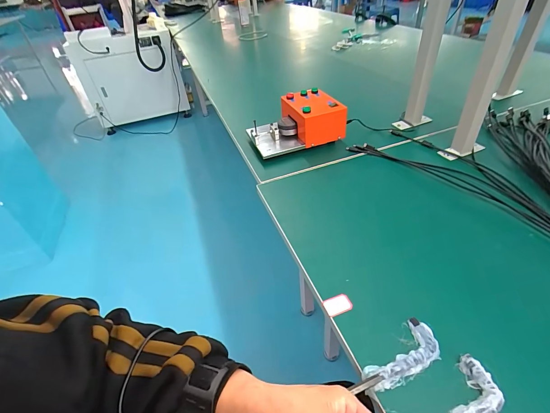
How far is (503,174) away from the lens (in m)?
0.579

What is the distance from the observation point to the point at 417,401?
302 millimetres

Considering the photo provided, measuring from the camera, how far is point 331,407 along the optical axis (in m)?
0.245

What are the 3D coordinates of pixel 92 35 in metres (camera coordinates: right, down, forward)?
(-1.316, -1.235, 2.089)

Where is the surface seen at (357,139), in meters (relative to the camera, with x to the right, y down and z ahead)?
(0.208, -0.168, 0.732)

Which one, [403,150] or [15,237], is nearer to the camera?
[403,150]

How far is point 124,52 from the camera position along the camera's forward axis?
2.221m

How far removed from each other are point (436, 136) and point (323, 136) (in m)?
0.263

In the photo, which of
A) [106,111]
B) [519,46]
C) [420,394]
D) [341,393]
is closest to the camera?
[341,393]

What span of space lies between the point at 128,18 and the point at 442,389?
9.139 ft

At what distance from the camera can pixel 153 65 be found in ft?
7.211

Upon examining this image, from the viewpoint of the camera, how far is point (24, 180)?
1329 millimetres

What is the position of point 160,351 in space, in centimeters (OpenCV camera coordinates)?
(-11.6, 14.7, 29.4)

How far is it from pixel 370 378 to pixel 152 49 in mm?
2575

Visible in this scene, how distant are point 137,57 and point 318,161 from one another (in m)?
2.207

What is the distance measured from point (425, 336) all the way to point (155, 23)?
109.71 inches

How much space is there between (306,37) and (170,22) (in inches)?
52.31

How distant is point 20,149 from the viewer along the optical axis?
1.380m

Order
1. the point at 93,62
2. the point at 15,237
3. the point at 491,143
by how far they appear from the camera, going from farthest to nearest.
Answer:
the point at 93,62, the point at 15,237, the point at 491,143

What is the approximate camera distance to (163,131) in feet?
8.651

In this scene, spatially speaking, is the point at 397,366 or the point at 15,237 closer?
the point at 397,366

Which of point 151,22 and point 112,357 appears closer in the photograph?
point 112,357

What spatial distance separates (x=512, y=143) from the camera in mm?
647
